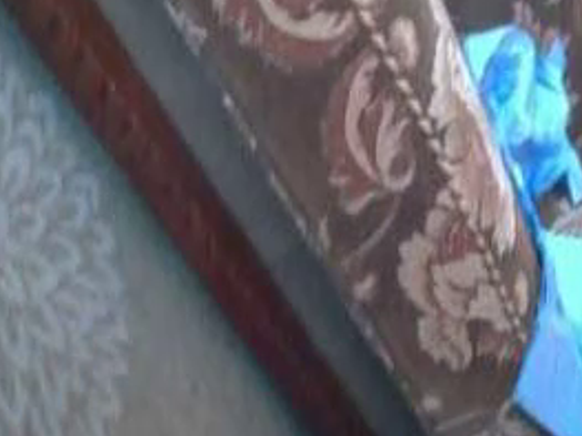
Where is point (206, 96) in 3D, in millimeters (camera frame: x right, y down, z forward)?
(-95, -105, 854)

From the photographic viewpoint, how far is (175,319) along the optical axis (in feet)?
3.38

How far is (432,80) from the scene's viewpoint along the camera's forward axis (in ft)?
2.66

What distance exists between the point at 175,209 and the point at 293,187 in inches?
7.25

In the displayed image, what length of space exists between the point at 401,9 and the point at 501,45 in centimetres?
48.4

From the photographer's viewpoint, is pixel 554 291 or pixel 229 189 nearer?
pixel 229 189

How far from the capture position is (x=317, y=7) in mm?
737

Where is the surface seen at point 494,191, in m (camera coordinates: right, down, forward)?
(0.260, -0.025, 0.908)

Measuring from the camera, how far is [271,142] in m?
0.79

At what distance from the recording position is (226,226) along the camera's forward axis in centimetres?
94.8

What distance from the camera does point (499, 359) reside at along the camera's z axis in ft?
3.10

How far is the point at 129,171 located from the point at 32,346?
0.20 metres

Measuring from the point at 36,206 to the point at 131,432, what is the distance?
0.23m

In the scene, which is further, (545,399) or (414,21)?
(545,399)

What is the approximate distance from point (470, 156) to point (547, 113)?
1.649 feet

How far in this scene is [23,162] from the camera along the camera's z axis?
34.51 inches

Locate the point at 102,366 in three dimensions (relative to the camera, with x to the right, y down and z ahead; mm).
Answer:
(-226, 135, 883)

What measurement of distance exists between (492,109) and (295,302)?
0.44 metres

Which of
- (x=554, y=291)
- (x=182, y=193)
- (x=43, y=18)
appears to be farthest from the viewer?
(x=554, y=291)

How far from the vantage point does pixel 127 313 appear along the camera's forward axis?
3.117 feet

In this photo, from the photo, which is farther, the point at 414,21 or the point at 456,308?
the point at 456,308

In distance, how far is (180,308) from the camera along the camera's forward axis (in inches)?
41.07

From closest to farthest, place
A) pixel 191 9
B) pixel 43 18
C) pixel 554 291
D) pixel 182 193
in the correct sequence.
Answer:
1. pixel 191 9
2. pixel 43 18
3. pixel 182 193
4. pixel 554 291
